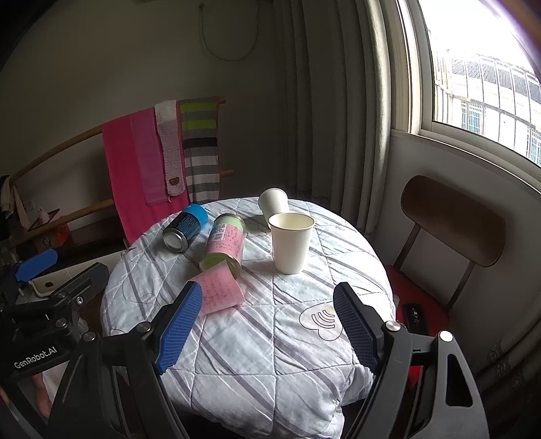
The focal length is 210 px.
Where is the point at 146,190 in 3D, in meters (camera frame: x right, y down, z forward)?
(-0.700, -0.238, 1.060)

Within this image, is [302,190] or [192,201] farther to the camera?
[302,190]

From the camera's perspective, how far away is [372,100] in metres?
0.616

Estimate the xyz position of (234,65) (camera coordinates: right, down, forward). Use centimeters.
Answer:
(-23.5, -120.9, 115.2)

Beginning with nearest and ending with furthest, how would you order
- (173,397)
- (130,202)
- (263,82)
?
(173,397) → (130,202) → (263,82)

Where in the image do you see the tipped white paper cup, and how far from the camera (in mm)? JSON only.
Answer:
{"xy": [272, 202], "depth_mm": 459}

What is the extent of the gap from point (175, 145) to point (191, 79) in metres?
0.580

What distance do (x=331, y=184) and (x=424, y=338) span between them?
1.057m

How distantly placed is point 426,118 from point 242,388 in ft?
3.521

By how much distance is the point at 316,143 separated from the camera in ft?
3.552

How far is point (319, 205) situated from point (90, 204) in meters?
1.696

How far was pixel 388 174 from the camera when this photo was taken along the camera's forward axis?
0.769 metres

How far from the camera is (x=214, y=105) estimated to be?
3.365 ft

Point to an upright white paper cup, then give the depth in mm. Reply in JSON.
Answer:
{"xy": [291, 246], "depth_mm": 314}

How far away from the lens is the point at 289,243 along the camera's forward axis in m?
0.312

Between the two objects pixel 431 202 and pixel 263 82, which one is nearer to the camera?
pixel 431 202

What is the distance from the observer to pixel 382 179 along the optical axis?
760 millimetres

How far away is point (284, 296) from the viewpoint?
0.301m

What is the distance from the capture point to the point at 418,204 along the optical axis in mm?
599
